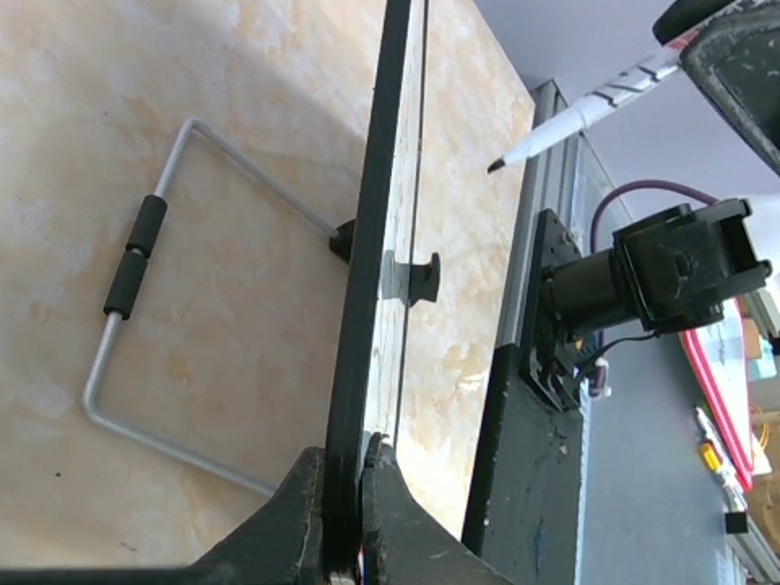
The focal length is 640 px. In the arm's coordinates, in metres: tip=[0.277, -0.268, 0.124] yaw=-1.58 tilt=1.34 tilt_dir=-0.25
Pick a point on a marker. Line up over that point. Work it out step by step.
Marker: at (644, 77)
Where the gripper would land: (121, 515)
Offset right in the picture ~ 0.080 m
Offset up in the picture ~ 0.132 m
Picture right, in the arm's axes = (cos(yaw), sin(yaw)) = (cos(-1.58), sin(-1.58)) = (-0.009, -1.000)
Picture up, in the arm's axes = (-sin(yaw), cos(yaw)) = (1.000, -0.009)
Move = offset right * picture right + offset up * picture up = 0.080 * (-0.009, -1.000) + 0.132 * (1.000, -0.009) = (0.131, -0.081) m
New position = tip + move = (0.277, -0.268) + (0.131, -0.081) = (0.408, -0.349) m
Length of the move = sqrt(0.131**2 + (-0.081)**2) = 0.154 m
Lined up before the move (within 0.02 m)? 0.154 >= 0.02, so no
